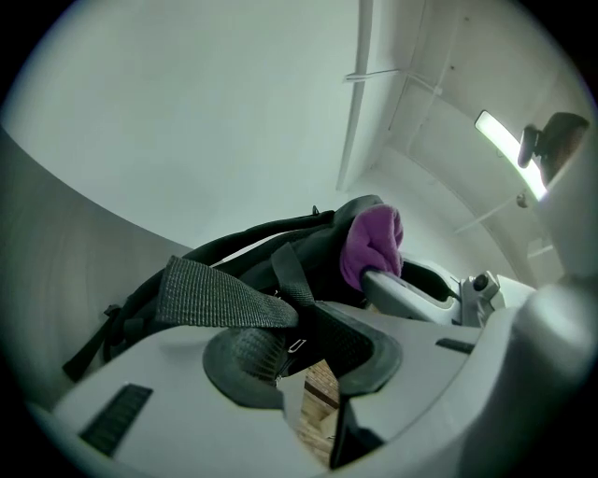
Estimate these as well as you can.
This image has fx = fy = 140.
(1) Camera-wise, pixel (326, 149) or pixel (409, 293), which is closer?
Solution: Pixel (409, 293) is in front.
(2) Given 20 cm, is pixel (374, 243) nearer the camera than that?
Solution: yes
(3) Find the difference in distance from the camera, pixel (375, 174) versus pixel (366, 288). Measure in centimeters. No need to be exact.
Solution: Roughly 187 cm.
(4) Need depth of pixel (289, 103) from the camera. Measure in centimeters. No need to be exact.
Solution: 49 cm.
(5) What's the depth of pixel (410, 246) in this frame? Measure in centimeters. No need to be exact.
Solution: Depth: 156 cm.
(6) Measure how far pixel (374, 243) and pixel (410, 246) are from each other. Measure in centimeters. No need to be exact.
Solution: Approximately 201 cm.
